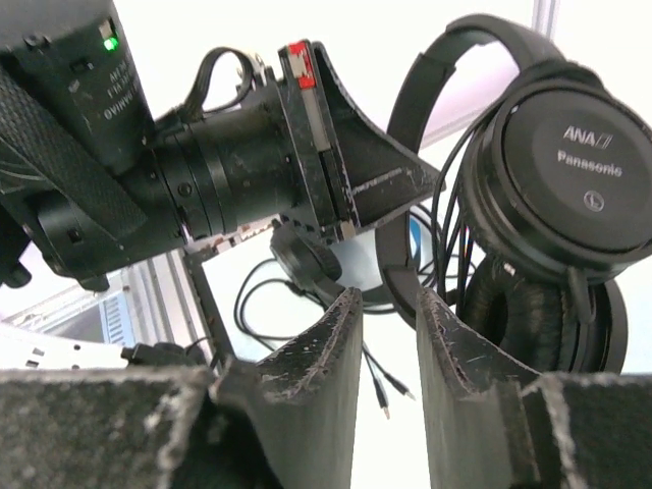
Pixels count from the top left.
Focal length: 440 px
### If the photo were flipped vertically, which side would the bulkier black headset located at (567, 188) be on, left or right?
right

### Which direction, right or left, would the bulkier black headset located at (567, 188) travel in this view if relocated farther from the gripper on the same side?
right

